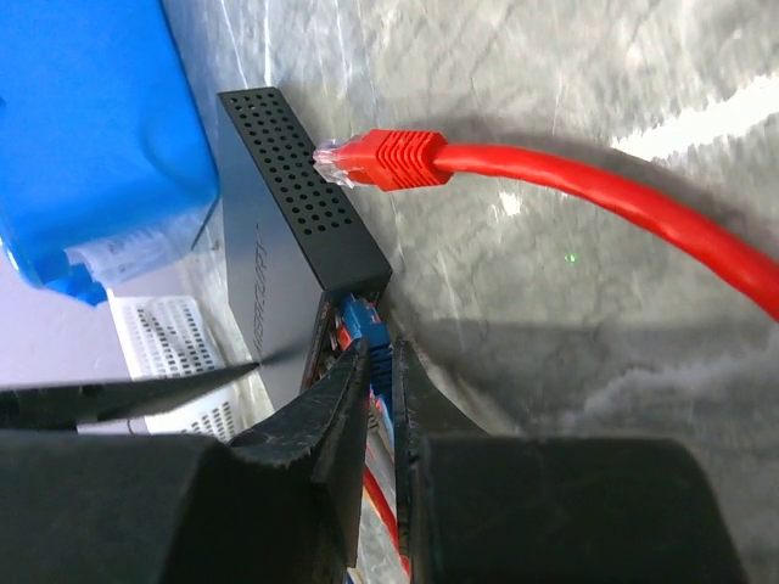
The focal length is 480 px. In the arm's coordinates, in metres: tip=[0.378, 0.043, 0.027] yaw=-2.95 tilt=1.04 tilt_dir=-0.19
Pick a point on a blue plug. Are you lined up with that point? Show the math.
Blue plug: at (364, 323)
Where the gripper would land if lowered straight down: (422, 333)
Gap right in the image ≈ -0.005 m
Gap up in the image ≈ 0.008 m
Image right, in the arm's axes = (cos(yaw), sin(yaw)) = (cos(-2.95), sin(-2.95)) = (-0.982, -0.190)
Image up, in the arm's axes = (-sin(yaw), cos(yaw)) = (0.190, -0.982)
Move = gap right × image right + gap up × image up = -0.005 × (-0.982, -0.190) + 0.008 × (0.190, -0.982) = (0.006, -0.007) m
Goal = tip + move = (0.378, 0.043) + (0.006, -0.007) = (0.384, 0.036) m
Length of the move = √(0.006² + (-0.007)²) = 0.009 m
Lined up (within 0.02 m)? 0.009 < 0.02, so yes
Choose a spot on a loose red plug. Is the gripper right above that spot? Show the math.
Loose red plug: at (390, 158)
Where the gripper would land if lowered straight down: (422, 333)
Gap right in the image ≈ 0.005 m (measured parallel to the ground, though from here the point appears left of the landing spot)
Gap up in the image ≈ 0.060 m
Image right, in the arm's axes = (cos(yaw), sin(yaw)) = (cos(-2.95), sin(-2.95)) = (-0.982, -0.190)
Image up, in the arm's axes = (-sin(yaw), cos(yaw)) = (0.190, -0.982)
Move = gap right × image right + gap up × image up = 0.005 × (-0.982, -0.190) + 0.060 × (0.190, -0.982) = (0.006, -0.060) m
Goal = tip + move = (0.378, 0.043) + (0.006, -0.060) = (0.384, -0.017) m
Length of the move = √(0.006² + (-0.060)²) = 0.060 m
Lined up (within 0.02 m)? 0.060 ≥ 0.02, so no
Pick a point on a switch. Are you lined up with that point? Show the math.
Switch: at (275, 230)
Where the gripper would land if lowered straight down: (422, 333)
Gap right in the image ≈ -0.054 m
Gap up in the image ≈ 0.023 m
Image right, in the arm's axes = (cos(yaw), sin(yaw)) = (cos(-2.95), sin(-2.95)) = (-0.982, -0.190)
Image up, in the arm's axes = (-sin(yaw), cos(yaw)) = (0.190, -0.982)
Move = gap right × image right + gap up × image up = -0.054 × (-0.982, -0.190) + 0.023 × (0.190, -0.982) = (0.057, -0.012) m
Goal = tip + move = (0.378, 0.043) + (0.057, -0.012) = (0.435, 0.031) m
Length of the move = √(0.057² + (-0.012)²) = 0.058 m
Lined up (within 0.02 m)? 0.058 ≥ 0.02, so no
